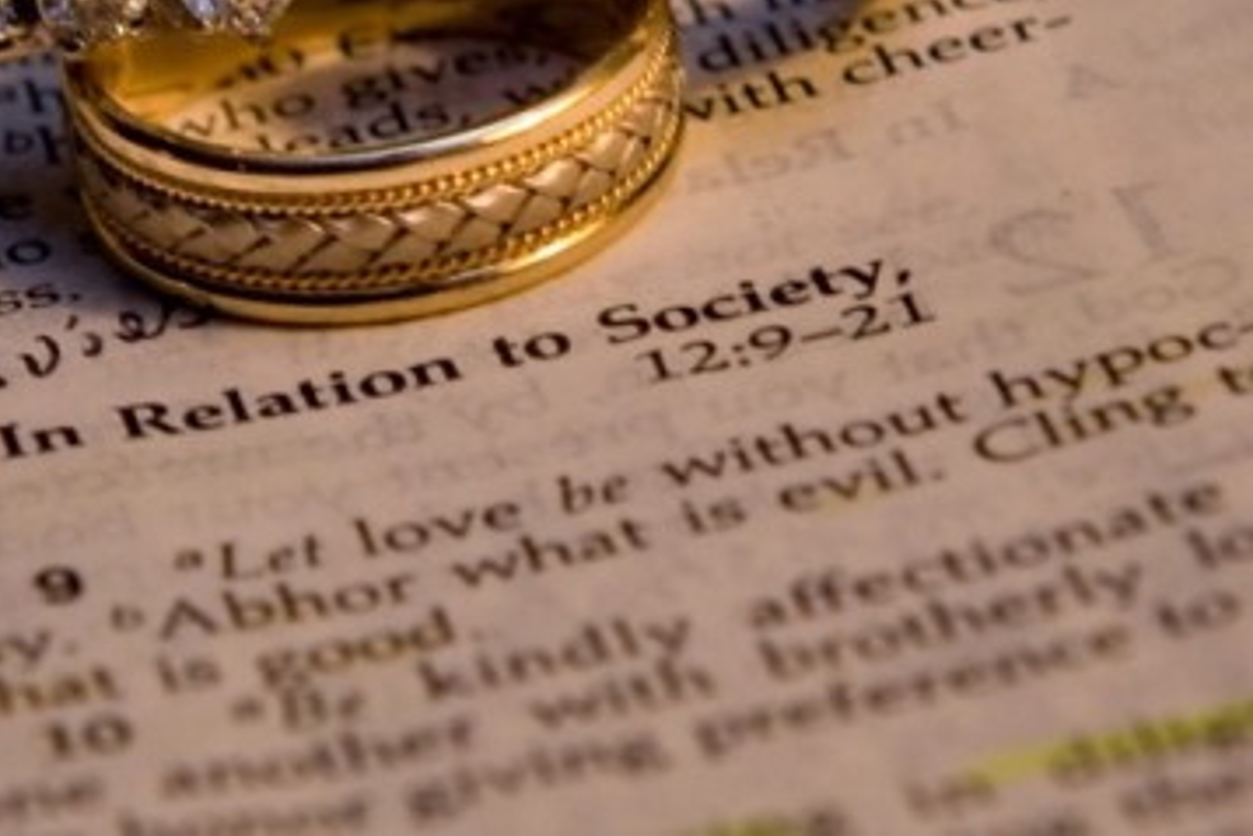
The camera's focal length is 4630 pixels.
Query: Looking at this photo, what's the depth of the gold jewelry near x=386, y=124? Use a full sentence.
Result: Looking through the camera, the gold jewelry near x=386, y=124 is about 17.0 cm away.
